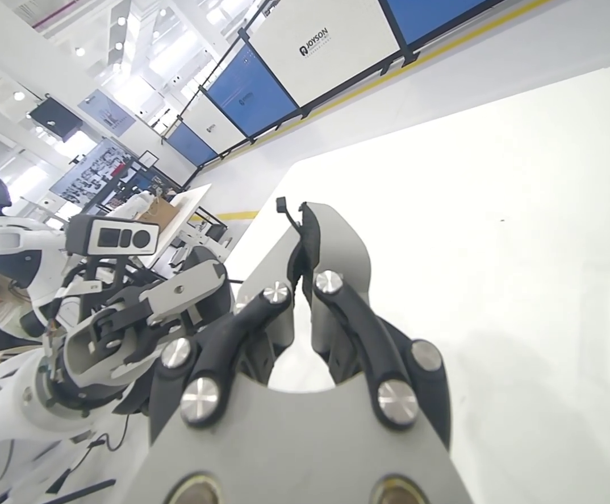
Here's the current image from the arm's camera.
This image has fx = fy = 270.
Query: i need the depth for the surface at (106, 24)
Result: 3.95 metres
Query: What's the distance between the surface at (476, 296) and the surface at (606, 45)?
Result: 1.63 metres
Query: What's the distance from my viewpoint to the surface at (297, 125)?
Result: 2.87 metres
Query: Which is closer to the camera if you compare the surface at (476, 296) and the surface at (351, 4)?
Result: The surface at (476, 296)
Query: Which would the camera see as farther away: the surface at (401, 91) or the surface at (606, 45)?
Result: The surface at (401, 91)
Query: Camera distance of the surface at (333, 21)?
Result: 1.94 metres
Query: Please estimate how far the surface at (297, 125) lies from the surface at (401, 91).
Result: 1.35 metres
